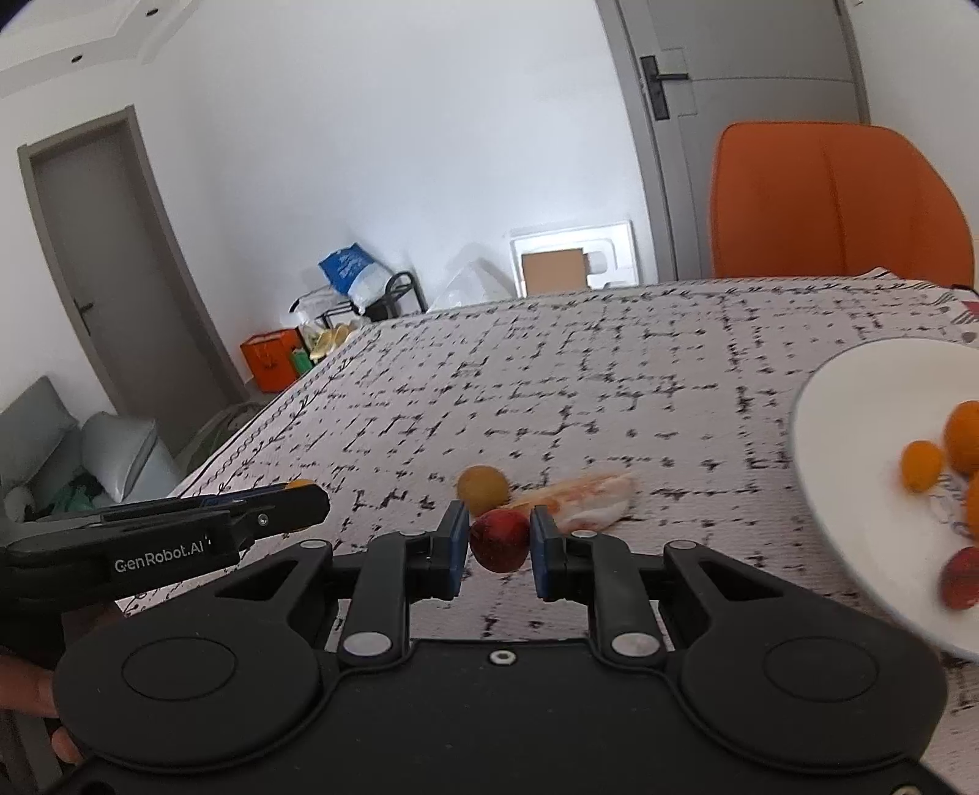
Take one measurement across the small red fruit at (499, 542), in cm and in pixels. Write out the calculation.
True size ≈ 1.9 cm
Edges: (499, 508), (499, 573)
Apparent size = 573 − 508 = 65 px
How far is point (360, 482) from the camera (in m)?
0.277
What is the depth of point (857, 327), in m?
0.269
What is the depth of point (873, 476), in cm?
16.3
